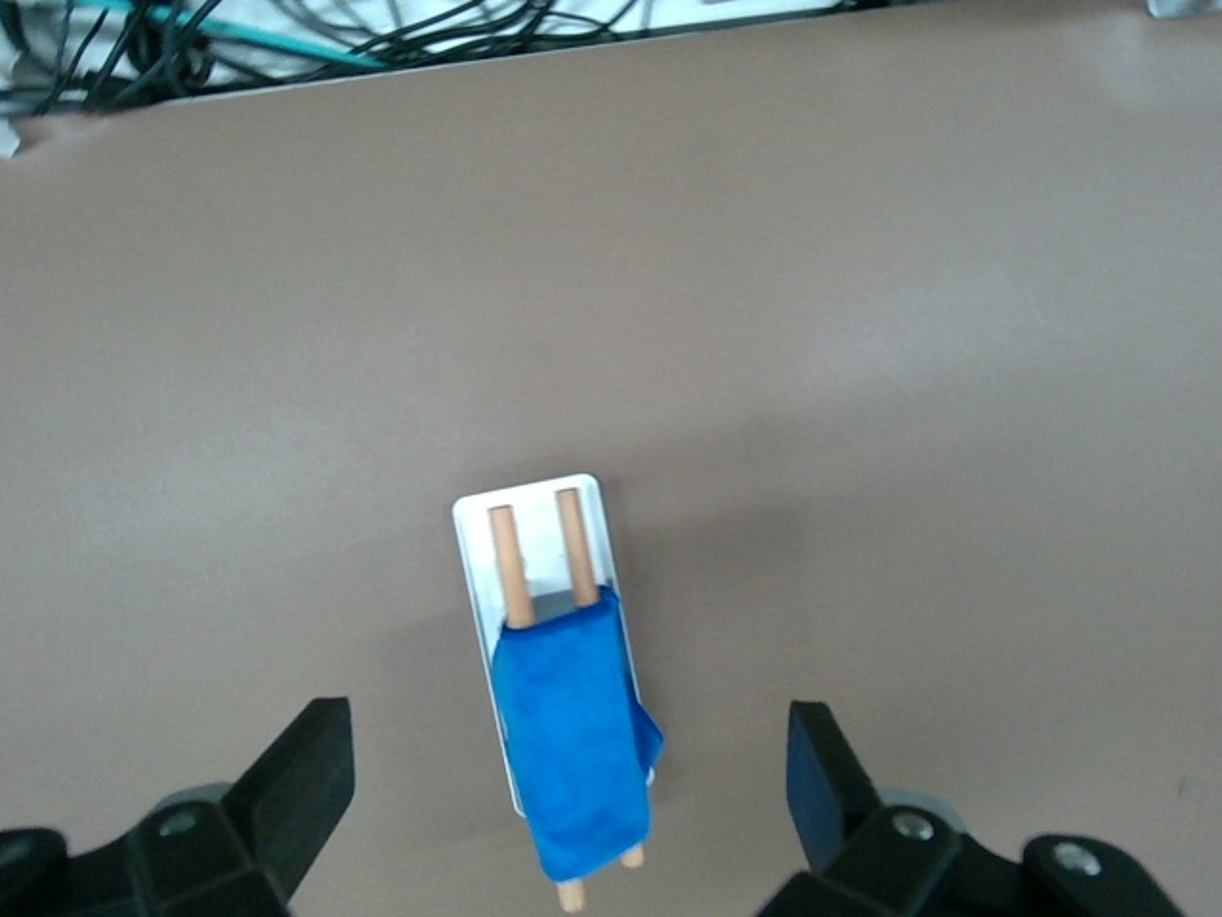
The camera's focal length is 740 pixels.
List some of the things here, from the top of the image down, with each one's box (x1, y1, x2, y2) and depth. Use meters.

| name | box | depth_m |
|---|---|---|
| white rectangular tray | [453, 474, 621, 814] | 0.547 |
| blue cloth | [491, 586, 663, 883] | 0.431 |

